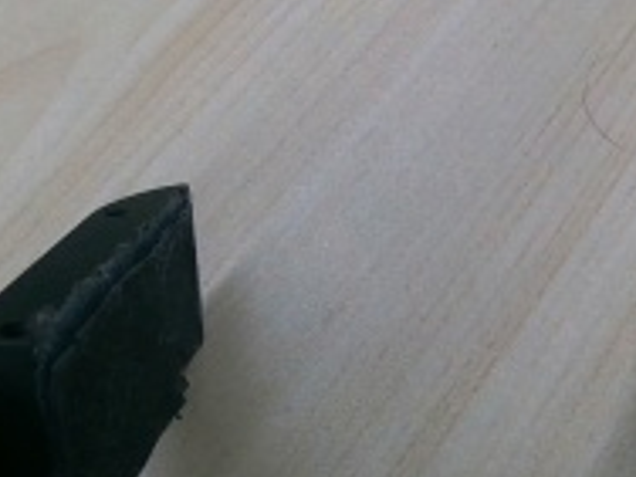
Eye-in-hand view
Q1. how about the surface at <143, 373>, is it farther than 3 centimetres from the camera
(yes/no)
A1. Yes.

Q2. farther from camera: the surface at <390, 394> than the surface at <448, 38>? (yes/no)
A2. No.

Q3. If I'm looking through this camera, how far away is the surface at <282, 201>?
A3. Around 11.5 centimetres.

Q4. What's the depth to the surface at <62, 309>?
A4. Around 6.6 centimetres.

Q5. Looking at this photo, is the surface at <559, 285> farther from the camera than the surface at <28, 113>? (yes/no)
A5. No.

